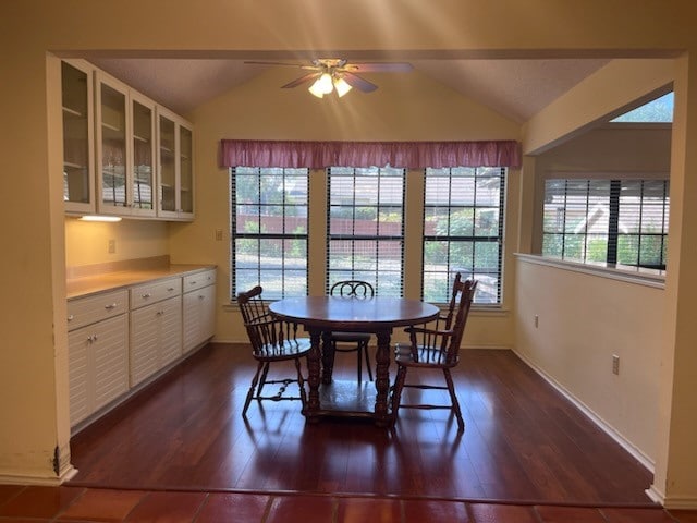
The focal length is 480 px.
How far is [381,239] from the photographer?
5094 millimetres

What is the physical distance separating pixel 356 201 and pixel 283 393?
7.57 feet

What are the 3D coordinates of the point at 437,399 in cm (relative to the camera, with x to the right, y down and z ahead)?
(64, 100, 346)

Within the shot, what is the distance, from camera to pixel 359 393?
326 cm

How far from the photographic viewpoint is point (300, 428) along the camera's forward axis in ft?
9.55

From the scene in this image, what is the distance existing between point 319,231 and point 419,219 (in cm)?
106

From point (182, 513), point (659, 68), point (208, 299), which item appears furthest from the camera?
point (208, 299)

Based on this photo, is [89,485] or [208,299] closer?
[89,485]

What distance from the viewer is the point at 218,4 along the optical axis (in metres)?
2.11

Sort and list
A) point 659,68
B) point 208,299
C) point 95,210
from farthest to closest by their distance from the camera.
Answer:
point 208,299
point 95,210
point 659,68

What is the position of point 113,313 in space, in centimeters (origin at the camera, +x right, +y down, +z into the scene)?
(-151, 33, 307)

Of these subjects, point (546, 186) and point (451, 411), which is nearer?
point (451, 411)

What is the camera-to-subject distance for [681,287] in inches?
83.2

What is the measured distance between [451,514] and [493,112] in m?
3.92

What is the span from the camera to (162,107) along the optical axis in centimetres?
419

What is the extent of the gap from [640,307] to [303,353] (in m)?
2.00

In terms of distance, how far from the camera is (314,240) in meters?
5.06

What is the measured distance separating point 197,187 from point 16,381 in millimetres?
3035

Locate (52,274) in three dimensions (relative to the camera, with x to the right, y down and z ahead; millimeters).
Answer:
(-1382, 59, 2232)

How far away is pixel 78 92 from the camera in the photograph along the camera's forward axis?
3.00m

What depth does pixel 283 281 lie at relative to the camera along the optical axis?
5148 mm

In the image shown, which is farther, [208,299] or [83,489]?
[208,299]

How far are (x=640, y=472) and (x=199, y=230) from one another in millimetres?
4247
